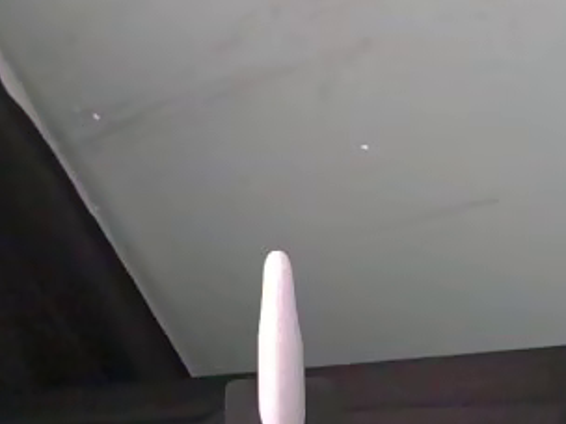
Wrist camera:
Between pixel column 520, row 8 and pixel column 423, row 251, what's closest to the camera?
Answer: Pixel column 520, row 8 is the nearer one.
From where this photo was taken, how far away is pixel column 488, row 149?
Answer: 0.704 m or so.
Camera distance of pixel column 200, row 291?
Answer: Estimated at 0.975 m.
